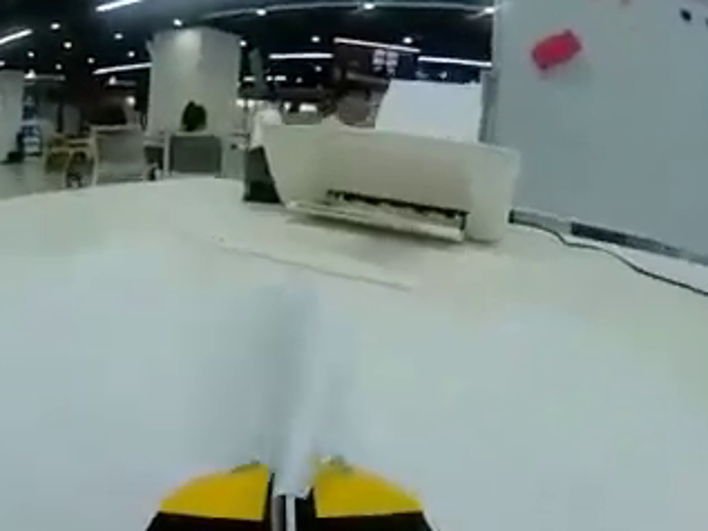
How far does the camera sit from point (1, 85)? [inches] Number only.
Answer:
149.8
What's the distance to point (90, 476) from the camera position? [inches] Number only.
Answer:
5.7
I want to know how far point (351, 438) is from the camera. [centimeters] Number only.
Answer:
20.3
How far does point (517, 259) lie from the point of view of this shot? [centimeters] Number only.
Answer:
62.1
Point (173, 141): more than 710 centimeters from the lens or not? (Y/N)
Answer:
N
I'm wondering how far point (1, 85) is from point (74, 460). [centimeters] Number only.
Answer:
559.5
